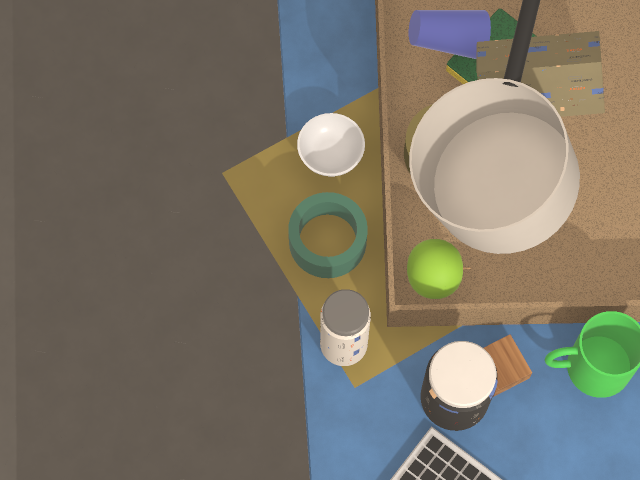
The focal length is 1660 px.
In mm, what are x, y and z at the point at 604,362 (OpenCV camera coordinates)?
(369, 159, 2151)

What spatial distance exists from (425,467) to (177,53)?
1180mm

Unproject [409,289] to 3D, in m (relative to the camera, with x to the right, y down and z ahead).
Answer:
(0.118, 0.065, 2.184)

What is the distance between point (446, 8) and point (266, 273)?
0.726 m

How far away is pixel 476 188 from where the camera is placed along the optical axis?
2160 mm

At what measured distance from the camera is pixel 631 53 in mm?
2299

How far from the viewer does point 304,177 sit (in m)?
2.240

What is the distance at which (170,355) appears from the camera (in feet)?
9.274

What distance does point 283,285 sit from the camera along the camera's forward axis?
9.412 ft

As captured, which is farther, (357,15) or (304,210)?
(357,15)

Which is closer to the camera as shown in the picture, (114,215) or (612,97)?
(612,97)

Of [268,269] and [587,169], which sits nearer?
[587,169]

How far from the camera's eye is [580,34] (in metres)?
2.158

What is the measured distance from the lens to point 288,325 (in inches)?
112.01

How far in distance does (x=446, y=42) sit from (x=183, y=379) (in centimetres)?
88.1

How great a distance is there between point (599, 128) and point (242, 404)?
0.858 meters

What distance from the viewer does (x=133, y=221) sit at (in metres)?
2.907

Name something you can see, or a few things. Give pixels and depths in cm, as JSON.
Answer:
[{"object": "pot", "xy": [497, 158], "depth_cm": 216.3}, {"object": "mug", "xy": [604, 351], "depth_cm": 215.6}]
